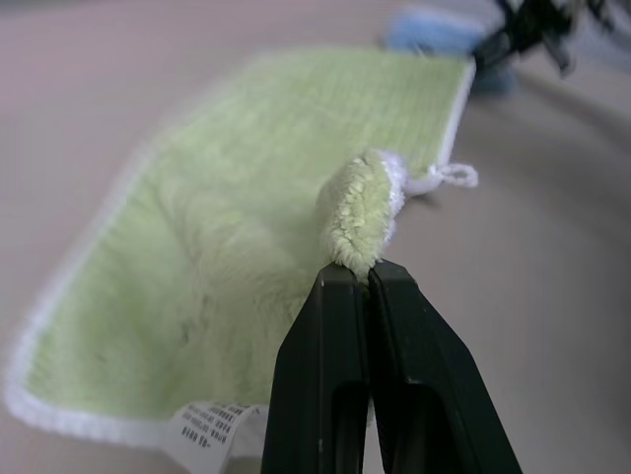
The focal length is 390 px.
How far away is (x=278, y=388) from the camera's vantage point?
2.41 inches

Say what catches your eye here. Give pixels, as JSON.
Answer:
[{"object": "paper-like printed label", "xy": [204, 432]}]

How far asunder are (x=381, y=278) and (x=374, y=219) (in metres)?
0.021

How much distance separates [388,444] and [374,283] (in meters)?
0.029

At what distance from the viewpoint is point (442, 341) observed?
0.215 feet

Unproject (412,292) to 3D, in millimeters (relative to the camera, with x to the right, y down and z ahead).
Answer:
(18, 10, 74)

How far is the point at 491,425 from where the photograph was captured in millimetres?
56

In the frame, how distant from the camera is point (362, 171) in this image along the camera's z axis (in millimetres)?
104

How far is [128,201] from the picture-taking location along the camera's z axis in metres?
0.232

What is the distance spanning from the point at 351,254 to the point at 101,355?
141 millimetres

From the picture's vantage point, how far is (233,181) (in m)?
0.244

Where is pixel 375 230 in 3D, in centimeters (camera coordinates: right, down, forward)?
(1.4, -0.2, 9.3)

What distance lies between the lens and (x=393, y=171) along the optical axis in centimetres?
10.8

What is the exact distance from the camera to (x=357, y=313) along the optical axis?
6.9 cm
